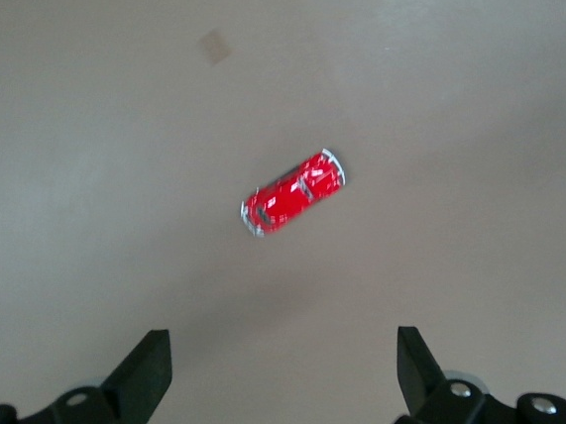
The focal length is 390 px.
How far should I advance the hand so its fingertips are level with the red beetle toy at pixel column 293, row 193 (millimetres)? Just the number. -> 241
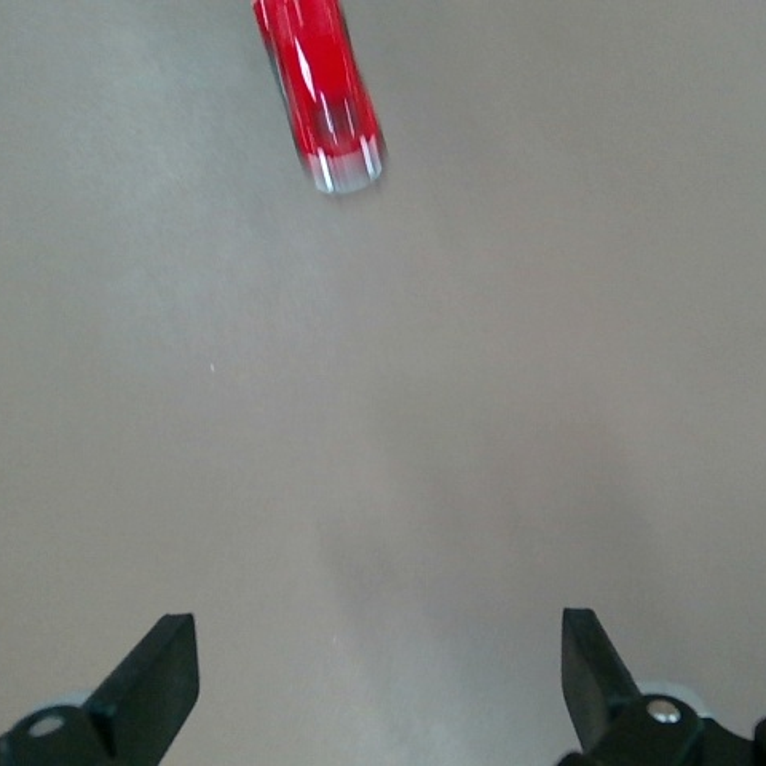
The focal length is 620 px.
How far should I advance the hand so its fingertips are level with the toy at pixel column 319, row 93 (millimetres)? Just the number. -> 183
